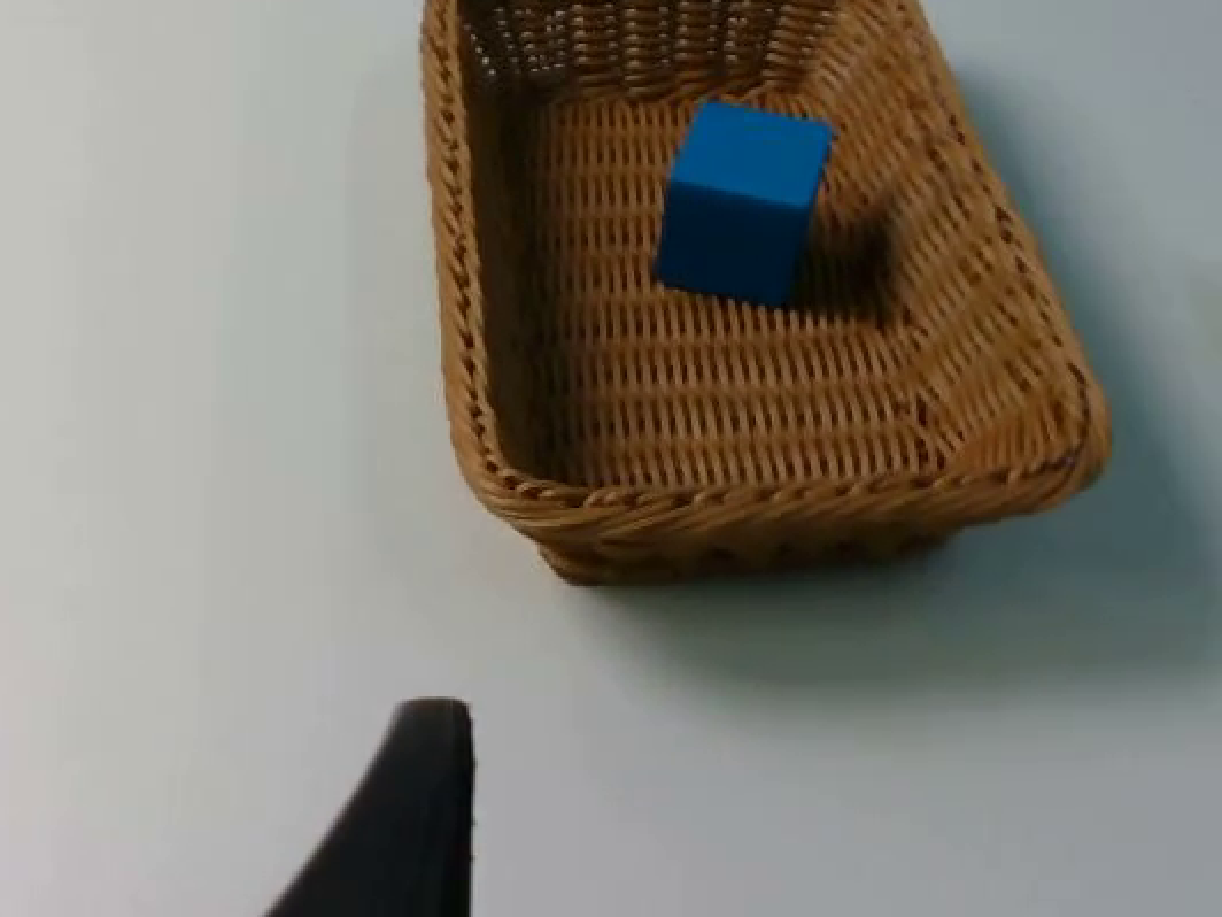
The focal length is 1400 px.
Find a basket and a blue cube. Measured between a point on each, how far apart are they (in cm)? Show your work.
Basket: at (467, 343), depth ≈ 45.2 cm
Blue cube: at (740, 201), depth ≈ 50.0 cm
Offset across the image ≈ 10.9 cm
Depth offset = 50.0 - 45.2 = 4.8 cm
Straight-line distance = sqrt(offset across the image^2 + depth offset^2) = sqrt(10.9^2 + 4.8^2) = 11.9 cm
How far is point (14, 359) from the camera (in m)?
0.53
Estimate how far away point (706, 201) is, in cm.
50.5
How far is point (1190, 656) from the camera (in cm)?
45.2
